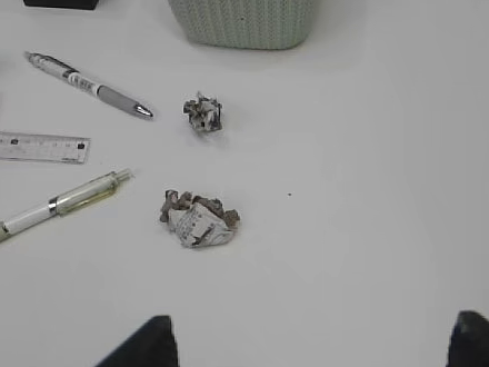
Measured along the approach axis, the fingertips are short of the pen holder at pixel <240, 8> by 41.1cm.
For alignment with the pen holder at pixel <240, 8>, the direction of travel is left.
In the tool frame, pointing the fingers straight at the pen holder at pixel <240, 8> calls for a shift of 5.3cm to the left and 3.9cm up.
